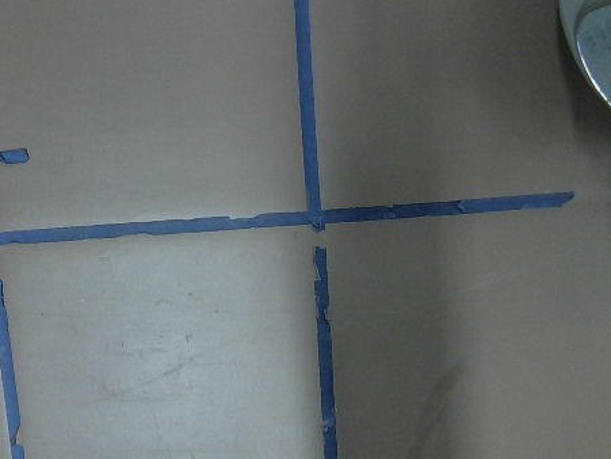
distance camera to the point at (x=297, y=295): 46.2cm.
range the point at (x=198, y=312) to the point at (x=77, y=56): 20.1cm.
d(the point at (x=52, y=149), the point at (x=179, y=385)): 19.7cm.
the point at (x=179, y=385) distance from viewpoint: 46.5cm.
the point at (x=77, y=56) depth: 44.1cm.
